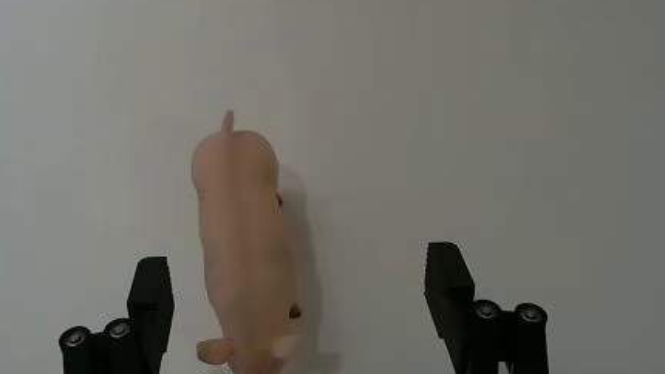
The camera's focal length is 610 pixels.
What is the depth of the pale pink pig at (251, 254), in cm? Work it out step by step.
Real span: about 2.7 cm
Endpoints: (204, 256), (291, 253)
Apparent span = sqrt((291 - 204)^2 + (256 - 253)^2) = 87 px
Distance from the camera = focal length * real span / apparent span = 610 * 2.7 / 87 = 18.9 cm
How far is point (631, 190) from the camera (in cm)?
23.1
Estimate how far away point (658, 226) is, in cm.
22.2
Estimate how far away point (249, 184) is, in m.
0.198
